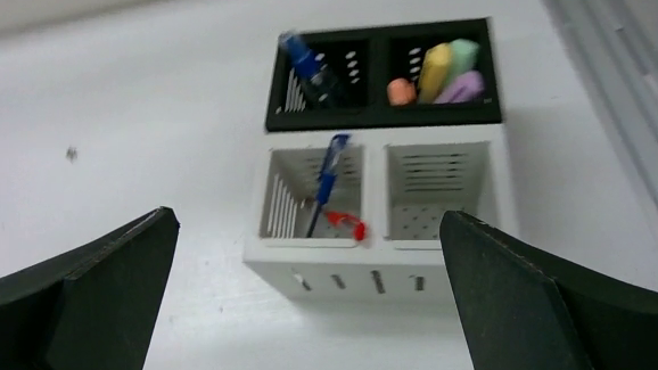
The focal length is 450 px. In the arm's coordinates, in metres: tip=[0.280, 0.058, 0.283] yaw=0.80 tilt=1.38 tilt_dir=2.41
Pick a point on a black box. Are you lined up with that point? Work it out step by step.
Black box: at (369, 56)
Spot straight below the gripper: (374, 339)
Error right in the image ≈ 0.021 m
Error up in the image ≈ 0.210 m
Image right, in the arm's axes = (cos(yaw), sin(yaw)) = (cos(0.80), sin(0.80)) = (0.697, 0.717)
Image up, in the arm's axes = (-sin(yaw), cos(yaw)) = (-0.717, 0.697)
Move = error right × image right + error up × image up = 0.021 × (0.697, 0.717) + 0.210 × (-0.717, 0.697) = (-0.136, 0.161) m
Goal = tip + move = (0.280, 0.058) + (-0.136, 0.161) = (0.144, 0.219) m
Length of the move = √((-0.136)² + 0.161²) = 0.211 m
Lined up (within 0.02 m)? 0.211 ≥ 0.02, so no
